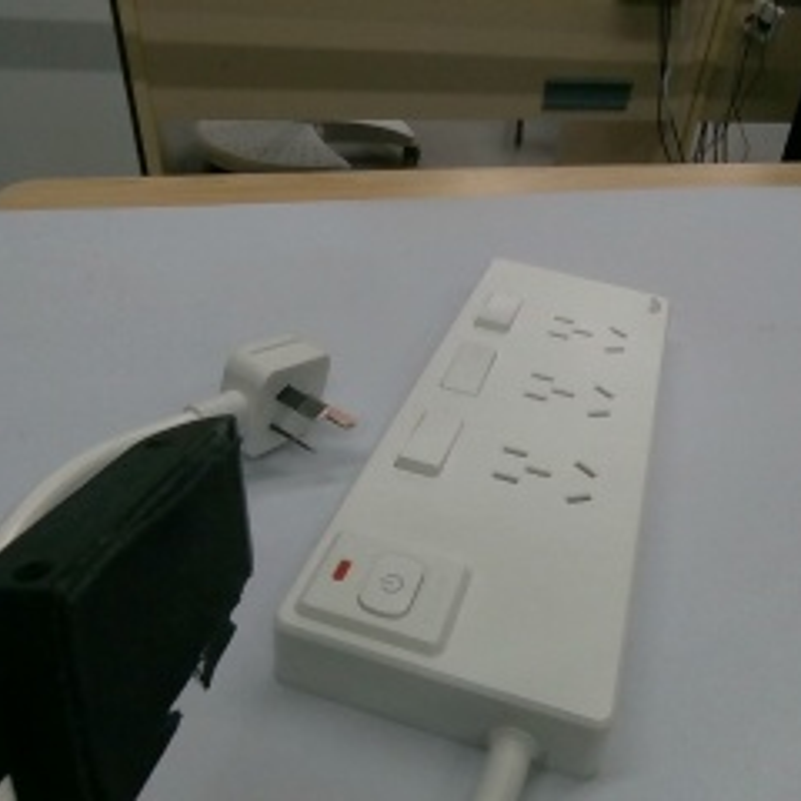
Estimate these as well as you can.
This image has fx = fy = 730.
How much jaw opening does the power strip require (cm)? Answer: Close to 8.3 centimeters.
How far does the camera sit from the power strip (cm)? Answer: Around 18.1 centimeters.
